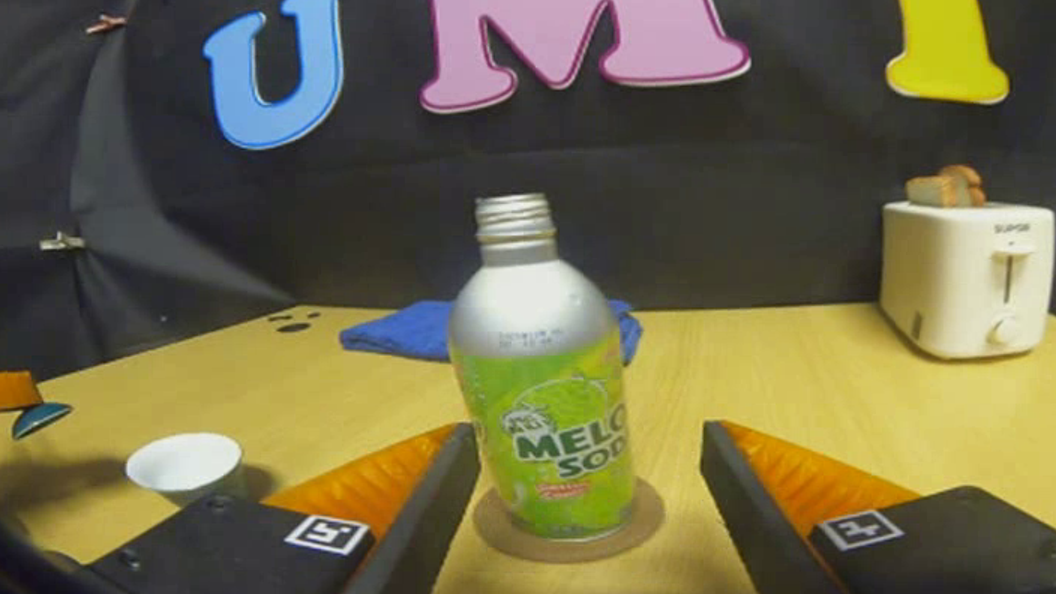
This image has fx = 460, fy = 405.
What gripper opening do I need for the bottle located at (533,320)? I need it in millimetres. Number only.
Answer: 60
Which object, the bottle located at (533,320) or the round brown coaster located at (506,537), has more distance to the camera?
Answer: round brown coaster
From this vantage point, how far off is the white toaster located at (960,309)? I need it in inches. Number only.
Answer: 11.3
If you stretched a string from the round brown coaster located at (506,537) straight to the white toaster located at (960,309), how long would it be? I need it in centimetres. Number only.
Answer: 40.0
